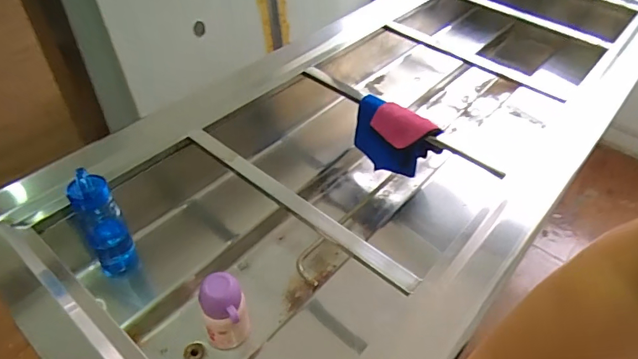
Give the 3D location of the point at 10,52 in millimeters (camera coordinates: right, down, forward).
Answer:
(-1212, -501, 1729)

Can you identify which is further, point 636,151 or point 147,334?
point 636,151

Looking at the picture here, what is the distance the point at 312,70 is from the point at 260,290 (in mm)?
531

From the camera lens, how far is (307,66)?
1.12 metres

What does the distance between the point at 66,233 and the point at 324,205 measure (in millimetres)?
574

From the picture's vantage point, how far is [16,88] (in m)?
1.83

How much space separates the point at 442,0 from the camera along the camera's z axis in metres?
1.46

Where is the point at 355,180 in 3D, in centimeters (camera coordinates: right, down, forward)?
(9.4, 0.2, 112.8)

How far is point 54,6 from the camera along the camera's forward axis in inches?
56.09

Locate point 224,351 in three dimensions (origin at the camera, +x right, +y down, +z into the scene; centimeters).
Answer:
(-16.8, 30.6, 78.2)

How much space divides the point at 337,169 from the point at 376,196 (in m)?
0.14

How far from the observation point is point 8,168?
200.7 cm

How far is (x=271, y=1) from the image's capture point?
6.009ft

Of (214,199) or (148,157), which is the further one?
(214,199)

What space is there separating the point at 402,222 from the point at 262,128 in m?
0.42

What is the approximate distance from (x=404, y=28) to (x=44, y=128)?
1.62 metres

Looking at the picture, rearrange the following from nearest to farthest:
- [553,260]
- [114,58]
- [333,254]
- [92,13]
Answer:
1. [333,254]
2. [92,13]
3. [114,58]
4. [553,260]

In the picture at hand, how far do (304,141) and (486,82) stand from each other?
0.68 m

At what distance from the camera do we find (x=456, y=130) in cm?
129.1

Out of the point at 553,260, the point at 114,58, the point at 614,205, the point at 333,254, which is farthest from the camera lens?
the point at 614,205

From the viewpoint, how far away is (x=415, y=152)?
3.184 feet

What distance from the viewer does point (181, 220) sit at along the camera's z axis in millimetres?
1029

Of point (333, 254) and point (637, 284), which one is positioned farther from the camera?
point (333, 254)
